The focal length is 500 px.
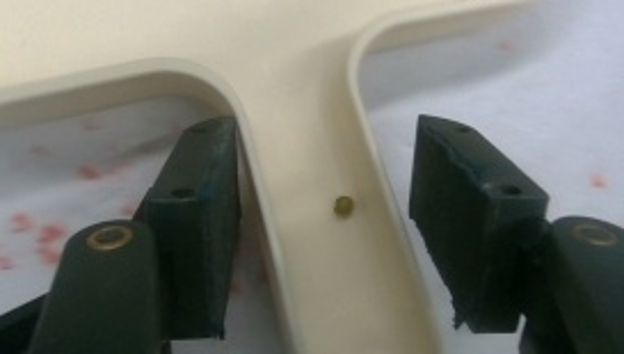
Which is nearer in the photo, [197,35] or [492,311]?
[492,311]

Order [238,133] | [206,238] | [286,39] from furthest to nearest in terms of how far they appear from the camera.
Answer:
1. [286,39]
2. [238,133]
3. [206,238]

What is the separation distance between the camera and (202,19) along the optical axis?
122 mm

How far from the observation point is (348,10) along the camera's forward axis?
128 millimetres

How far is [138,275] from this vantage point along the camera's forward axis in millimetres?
62

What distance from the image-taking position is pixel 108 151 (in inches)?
4.45

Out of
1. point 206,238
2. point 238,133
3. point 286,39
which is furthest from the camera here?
point 286,39

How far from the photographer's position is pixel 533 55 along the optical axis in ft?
0.434

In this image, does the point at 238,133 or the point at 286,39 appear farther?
the point at 286,39

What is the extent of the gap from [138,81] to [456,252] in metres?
0.071

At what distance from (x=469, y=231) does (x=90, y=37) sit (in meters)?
0.096

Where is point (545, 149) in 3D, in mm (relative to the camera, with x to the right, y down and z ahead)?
(59, -7, 127)

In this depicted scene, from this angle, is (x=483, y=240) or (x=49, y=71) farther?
(x=49, y=71)

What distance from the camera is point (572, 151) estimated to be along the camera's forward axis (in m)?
0.128

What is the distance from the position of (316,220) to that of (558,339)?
5.9 cm

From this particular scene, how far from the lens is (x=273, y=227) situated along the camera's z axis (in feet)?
0.358

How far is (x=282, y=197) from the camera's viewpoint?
11.5 cm

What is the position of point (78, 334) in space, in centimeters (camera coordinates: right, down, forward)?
(-2.6, 1.8, 5.4)

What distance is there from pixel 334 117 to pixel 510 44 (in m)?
0.052

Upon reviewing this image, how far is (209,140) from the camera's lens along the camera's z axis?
88mm

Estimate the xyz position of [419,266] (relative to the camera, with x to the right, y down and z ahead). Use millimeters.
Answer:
(25, 21, 115)

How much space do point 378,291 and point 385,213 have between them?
18mm

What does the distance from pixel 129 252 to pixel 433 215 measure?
55mm
